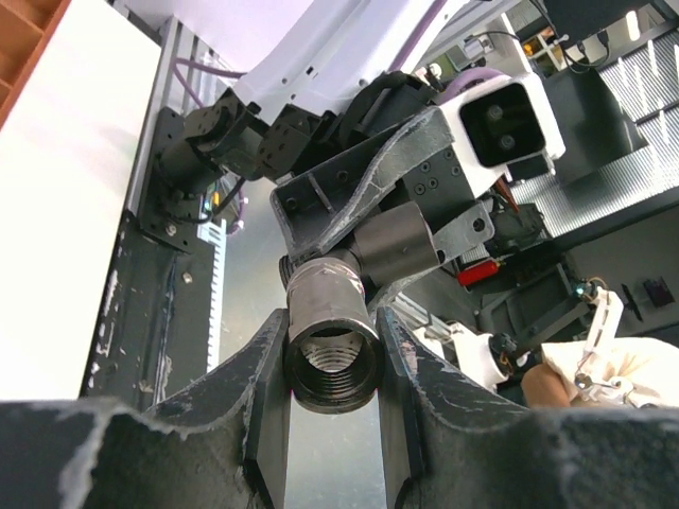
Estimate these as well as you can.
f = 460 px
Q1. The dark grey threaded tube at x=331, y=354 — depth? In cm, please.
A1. 12.0 cm

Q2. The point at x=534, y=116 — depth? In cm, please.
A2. 24.0 cm

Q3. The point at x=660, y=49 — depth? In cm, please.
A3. 393.1 cm

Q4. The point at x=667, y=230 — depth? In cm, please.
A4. 364.9 cm

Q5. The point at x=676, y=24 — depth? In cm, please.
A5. 389.6 cm

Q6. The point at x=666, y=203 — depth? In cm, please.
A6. 364.1 cm

